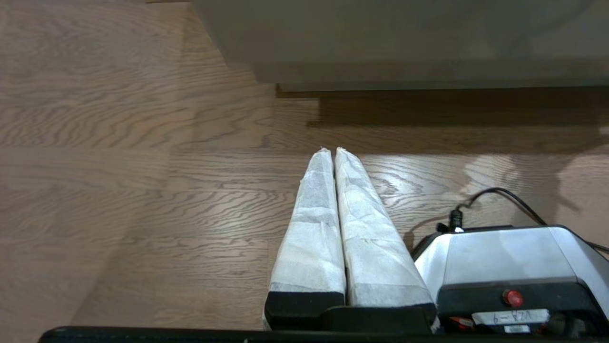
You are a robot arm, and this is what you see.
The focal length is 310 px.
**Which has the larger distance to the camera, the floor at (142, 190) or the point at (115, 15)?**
the point at (115, 15)

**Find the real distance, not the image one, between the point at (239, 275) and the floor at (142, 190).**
around 0.371 metres

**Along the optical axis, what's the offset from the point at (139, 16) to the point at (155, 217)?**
around -0.153 metres

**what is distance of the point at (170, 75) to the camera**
around 0.966 metres

